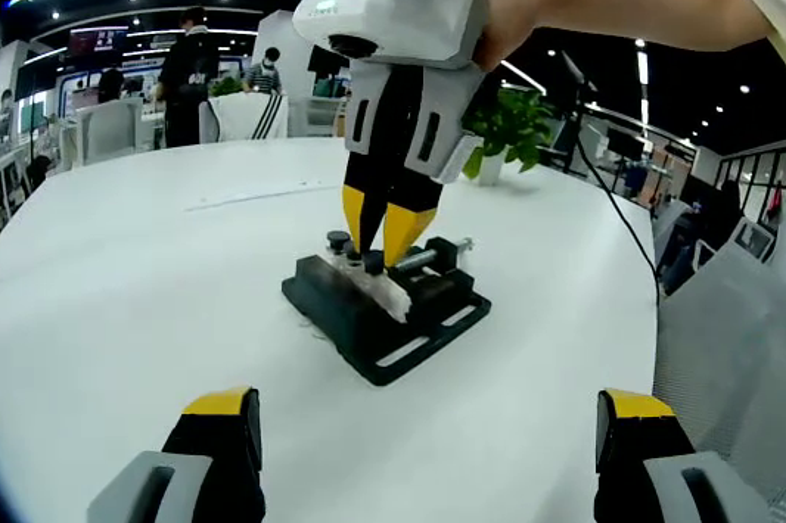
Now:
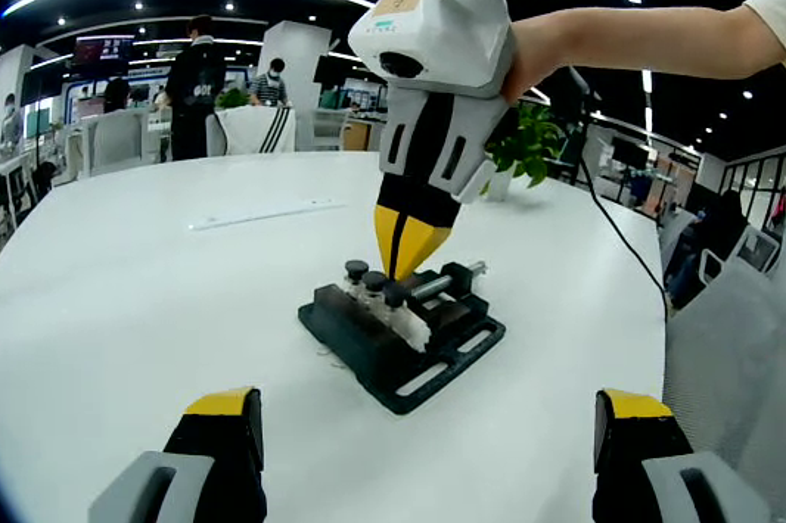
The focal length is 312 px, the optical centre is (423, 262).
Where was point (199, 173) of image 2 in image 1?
[192, 158]
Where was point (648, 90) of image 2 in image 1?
[644, 82]
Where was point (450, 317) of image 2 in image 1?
[433, 289]
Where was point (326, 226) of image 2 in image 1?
[315, 206]
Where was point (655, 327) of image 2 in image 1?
[647, 310]
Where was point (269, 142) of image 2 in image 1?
[261, 128]
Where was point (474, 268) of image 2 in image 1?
[459, 244]
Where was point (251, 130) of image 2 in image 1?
[243, 117]
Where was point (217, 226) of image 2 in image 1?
[207, 207]
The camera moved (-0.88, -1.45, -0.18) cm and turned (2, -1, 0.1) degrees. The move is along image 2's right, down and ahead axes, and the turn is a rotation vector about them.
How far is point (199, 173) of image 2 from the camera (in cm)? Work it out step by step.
Match in image 1: (192, 158)
Lens distortion: too large to triangulate
Estimated depth ≈ 64.6 cm
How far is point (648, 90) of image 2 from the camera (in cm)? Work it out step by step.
Match in image 1: (644, 82)
Lens distortion: too large to triangulate
Estimated depth ≈ 375.2 cm
